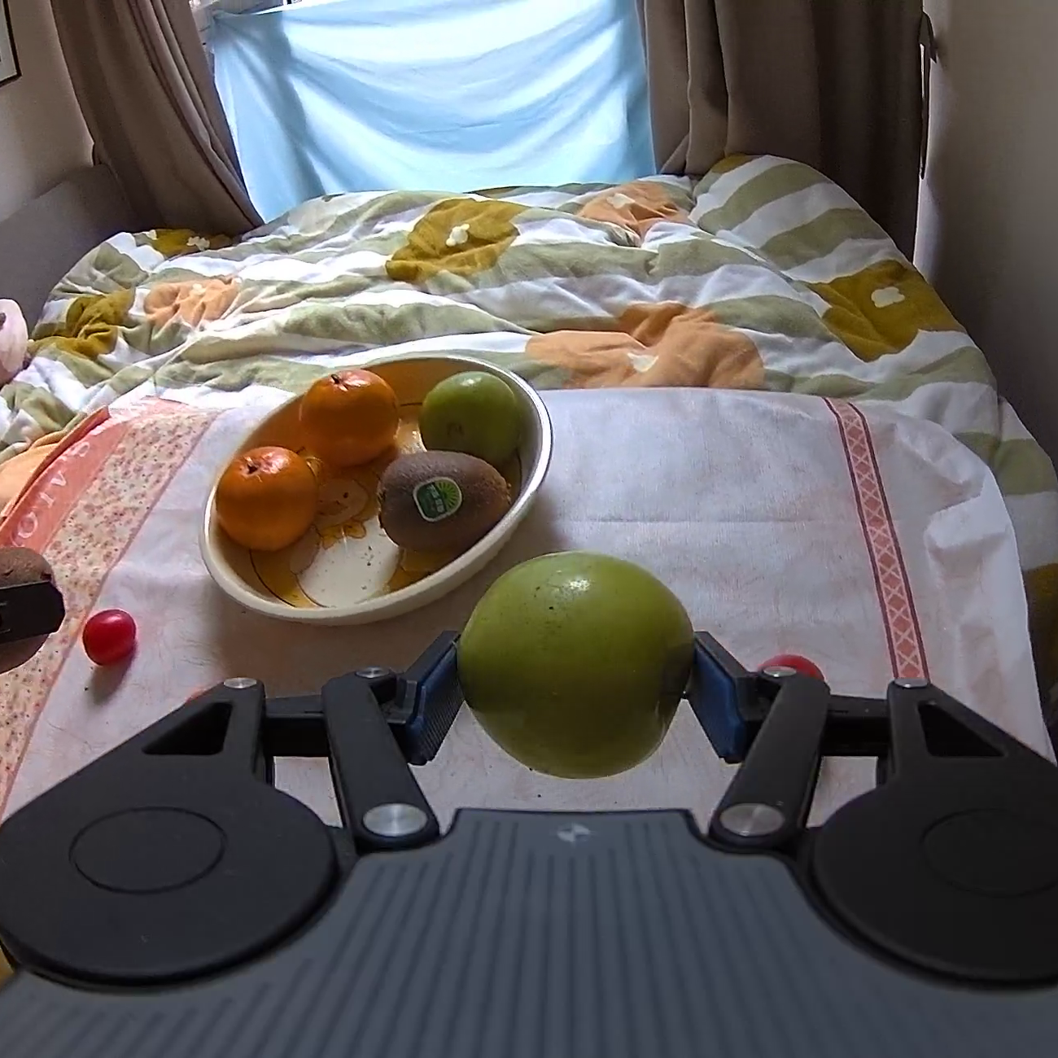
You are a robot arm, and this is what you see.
<question>I'm curious how wide the green apple at pixel (578, 648) is. Give it in cm.</question>
<answer>about 4.6 cm</answer>
<question>Give me the range from the camera to the cream oval bowl. Give it in cm.</question>
<answer>about 29.4 cm</answer>
<question>Camera-wise, the green apple at pixel (578, 648) or the cloth at pixel (817, 82), which is closer?</question>
<answer>the green apple</answer>
